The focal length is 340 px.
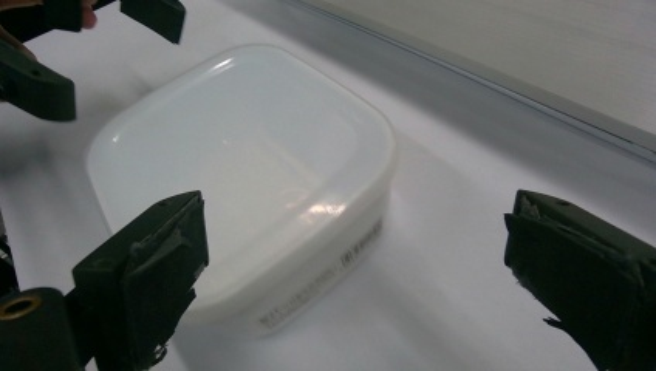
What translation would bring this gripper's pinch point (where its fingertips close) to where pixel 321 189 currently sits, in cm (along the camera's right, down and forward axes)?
(-1.1, -0.5, 1.2)

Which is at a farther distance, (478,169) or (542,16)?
(542,16)

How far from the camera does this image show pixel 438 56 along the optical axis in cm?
24.3

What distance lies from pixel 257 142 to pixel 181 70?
0.199 meters

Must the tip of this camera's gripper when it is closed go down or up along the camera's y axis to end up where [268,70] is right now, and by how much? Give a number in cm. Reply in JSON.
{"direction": "up", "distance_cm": 6.4}

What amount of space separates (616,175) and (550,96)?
0.056 meters

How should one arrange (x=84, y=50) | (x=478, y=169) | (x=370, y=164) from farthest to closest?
(x=84, y=50) → (x=478, y=169) → (x=370, y=164)

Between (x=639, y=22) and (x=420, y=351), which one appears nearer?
(x=420, y=351)

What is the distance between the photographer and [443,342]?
5.74 inches

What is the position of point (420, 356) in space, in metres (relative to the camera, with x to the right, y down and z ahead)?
(0.040, 0.074, 0.144)

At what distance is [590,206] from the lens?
16.9cm

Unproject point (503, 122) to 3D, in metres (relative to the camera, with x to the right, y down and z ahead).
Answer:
(0.110, -0.039, 0.209)

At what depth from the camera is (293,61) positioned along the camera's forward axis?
0.167 m

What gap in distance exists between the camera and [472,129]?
8.26 inches

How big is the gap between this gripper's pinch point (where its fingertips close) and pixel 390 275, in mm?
70

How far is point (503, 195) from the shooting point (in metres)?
0.181

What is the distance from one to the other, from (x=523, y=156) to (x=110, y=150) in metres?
0.217

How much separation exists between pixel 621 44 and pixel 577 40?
2.3 centimetres

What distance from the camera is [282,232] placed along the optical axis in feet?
0.384

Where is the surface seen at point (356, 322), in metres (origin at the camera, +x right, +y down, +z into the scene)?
(0.014, 0.064, 0.156)

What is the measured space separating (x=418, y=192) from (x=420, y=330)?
7.3cm

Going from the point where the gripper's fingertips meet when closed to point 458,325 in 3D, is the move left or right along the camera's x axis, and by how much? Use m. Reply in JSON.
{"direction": "right", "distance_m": 0.049}

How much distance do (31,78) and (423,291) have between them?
0.188 m

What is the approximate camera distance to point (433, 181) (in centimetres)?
19.2

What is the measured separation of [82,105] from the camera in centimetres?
28.8

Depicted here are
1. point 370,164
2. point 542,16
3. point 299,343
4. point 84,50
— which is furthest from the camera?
point 84,50

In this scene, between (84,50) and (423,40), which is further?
(84,50)
